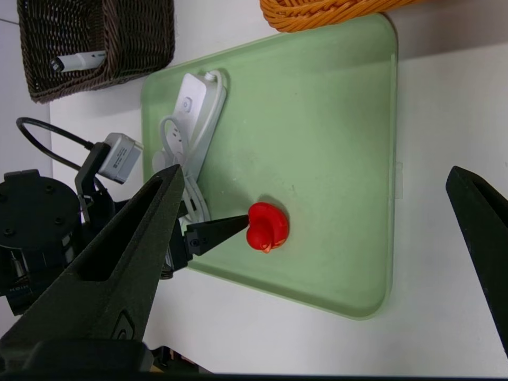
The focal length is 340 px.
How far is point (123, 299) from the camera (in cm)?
7.3
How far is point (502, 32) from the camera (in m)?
0.236
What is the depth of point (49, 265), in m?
0.253
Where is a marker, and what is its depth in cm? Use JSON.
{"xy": [78, 62], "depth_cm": 36.3}
